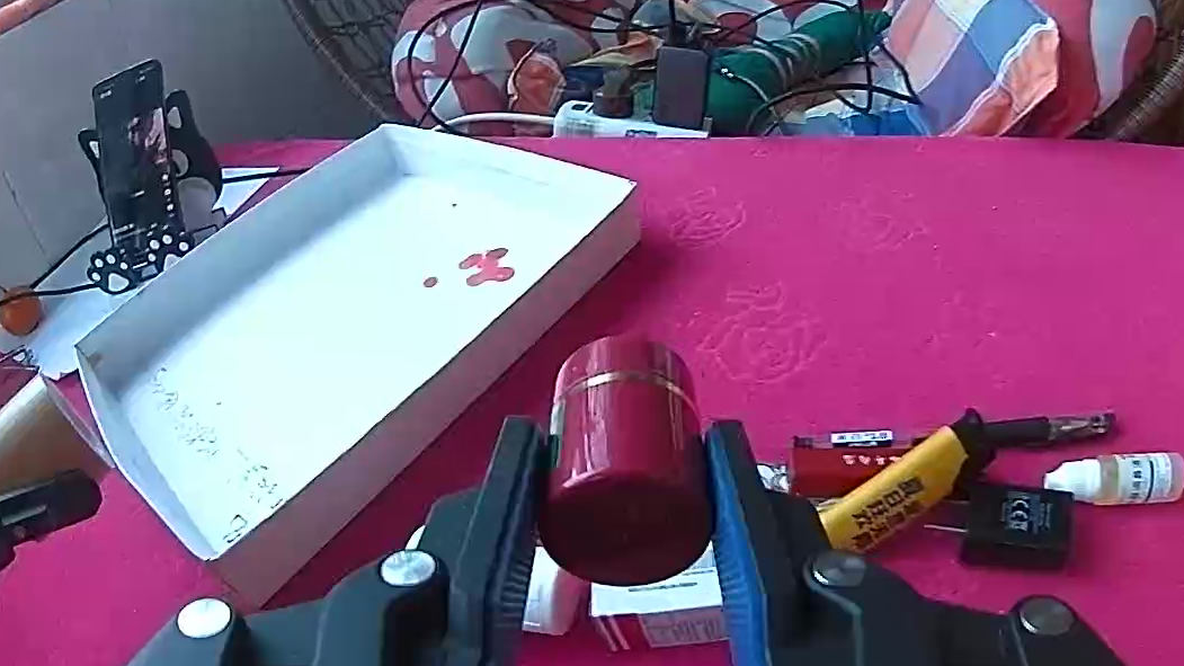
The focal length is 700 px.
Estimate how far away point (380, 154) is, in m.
0.53
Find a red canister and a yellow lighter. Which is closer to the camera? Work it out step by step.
Red canister: at (626, 514), depth ≈ 10.0 cm
Yellow lighter: at (896, 498), depth ≈ 22.1 cm
Depths: 10.0 < 22.1
Answer: red canister
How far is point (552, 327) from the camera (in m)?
0.37
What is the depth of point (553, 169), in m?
0.44
